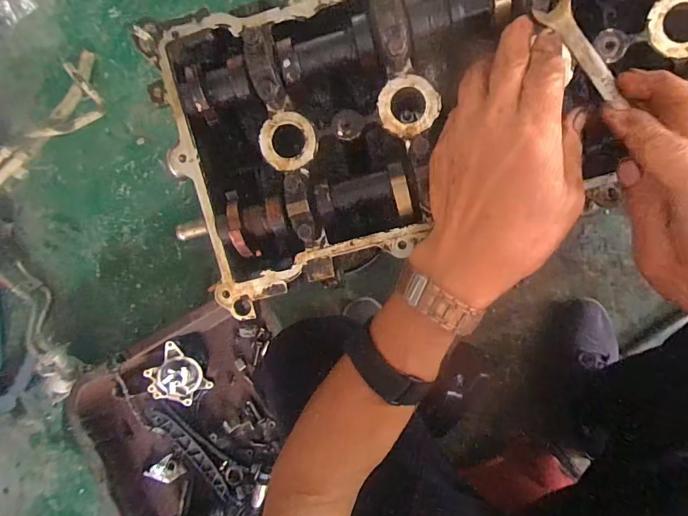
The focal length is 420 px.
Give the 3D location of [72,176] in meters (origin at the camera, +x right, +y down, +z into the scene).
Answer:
(-0.575, -0.174, 0.894)

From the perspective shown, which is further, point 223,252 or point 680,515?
point 680,515

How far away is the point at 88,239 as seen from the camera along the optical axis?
0.87 metres

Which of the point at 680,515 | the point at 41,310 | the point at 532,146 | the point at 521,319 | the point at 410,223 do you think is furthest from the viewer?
the point at 41,310

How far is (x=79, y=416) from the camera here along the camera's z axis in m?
0.77

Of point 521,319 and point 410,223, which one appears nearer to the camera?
point 410,223

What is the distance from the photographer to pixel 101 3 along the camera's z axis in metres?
0.92

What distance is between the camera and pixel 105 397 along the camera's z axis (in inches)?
29.95

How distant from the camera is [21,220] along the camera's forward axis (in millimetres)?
880

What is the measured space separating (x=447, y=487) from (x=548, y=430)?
192 mm

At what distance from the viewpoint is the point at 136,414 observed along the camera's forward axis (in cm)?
77.7

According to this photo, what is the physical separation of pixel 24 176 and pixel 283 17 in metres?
0.81

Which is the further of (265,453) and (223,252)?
(265,453)

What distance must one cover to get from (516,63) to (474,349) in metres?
0.62

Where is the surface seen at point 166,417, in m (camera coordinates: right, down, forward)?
(-0.329, 0.297, 0.782)

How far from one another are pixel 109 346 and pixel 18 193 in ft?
1.21

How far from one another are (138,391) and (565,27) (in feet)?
2.70

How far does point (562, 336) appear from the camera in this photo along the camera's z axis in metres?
0.72

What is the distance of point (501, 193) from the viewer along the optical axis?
8.51 inches

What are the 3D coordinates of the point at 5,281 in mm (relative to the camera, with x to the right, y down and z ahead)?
(-634, 45, 794)

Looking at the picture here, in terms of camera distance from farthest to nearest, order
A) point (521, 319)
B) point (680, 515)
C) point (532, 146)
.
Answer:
point (521, 319) > point (680, 515) > point (532, 146)

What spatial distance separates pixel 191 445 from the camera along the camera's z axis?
78.3 cm

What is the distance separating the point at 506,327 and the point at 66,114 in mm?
919
